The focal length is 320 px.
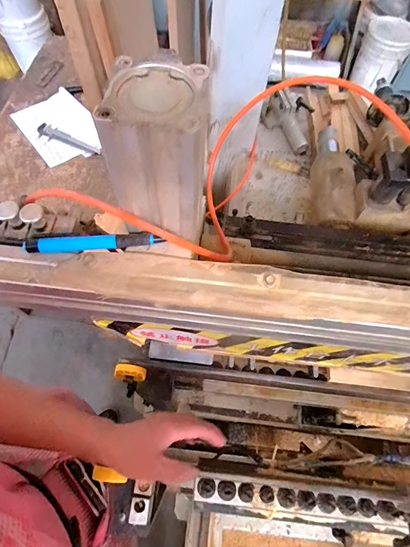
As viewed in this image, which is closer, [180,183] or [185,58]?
[180,183]

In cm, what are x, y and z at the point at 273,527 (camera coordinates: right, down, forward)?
(23.4, 86.0, 109.3)

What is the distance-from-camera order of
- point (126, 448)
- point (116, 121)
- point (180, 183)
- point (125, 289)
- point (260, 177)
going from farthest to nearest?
point (260, 177) → point (126, 448) → point (125, 289) → point (180, 183) → point (116, 121)

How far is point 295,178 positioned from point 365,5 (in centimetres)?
218.9

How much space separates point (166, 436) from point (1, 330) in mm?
1451

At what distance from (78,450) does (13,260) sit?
24.6 centimetres

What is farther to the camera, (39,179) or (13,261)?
(39,179)

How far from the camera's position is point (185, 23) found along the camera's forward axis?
0.779 metres

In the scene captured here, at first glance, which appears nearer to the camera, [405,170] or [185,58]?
[405,170]

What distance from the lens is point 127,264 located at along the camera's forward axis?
0.282 meters

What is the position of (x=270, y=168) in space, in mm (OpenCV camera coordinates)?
(168, -268, 829)

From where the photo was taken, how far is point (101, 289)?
0.271 meters

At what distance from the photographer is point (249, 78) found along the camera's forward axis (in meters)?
0.667

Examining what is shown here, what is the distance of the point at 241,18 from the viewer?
1.898ft

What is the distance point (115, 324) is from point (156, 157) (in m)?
0.207

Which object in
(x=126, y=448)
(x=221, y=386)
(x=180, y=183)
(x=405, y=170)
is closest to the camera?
(x=180, y=183)

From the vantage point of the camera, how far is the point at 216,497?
518 millimetres

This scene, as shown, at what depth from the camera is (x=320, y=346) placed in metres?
0.354

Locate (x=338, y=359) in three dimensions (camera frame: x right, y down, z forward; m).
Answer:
(0.162, 0.105, 0.393)

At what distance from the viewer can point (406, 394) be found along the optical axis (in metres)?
0.483

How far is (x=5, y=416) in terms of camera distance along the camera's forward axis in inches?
14.29

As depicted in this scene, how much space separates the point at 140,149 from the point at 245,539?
53.90 inches

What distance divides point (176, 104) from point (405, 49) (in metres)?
2.665
